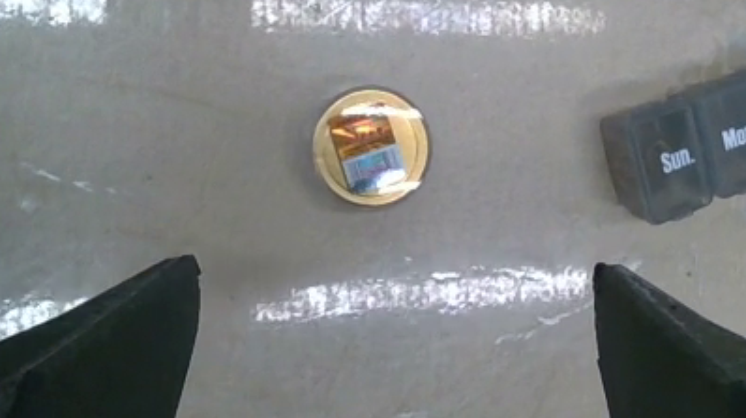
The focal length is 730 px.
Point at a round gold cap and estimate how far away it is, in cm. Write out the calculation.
Location: (370, 137)
Opposite edges: (371, 89), (371, 205)
Apparent size = 205 - 89 = 116 px
Actual size ~ 3.6 cm
Depth = focal length * actual size / apparent size = 730 * 3.6 / 116 = 22.7 cm
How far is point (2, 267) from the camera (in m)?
0.21
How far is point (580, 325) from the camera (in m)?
0.27
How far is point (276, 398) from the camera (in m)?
0.24
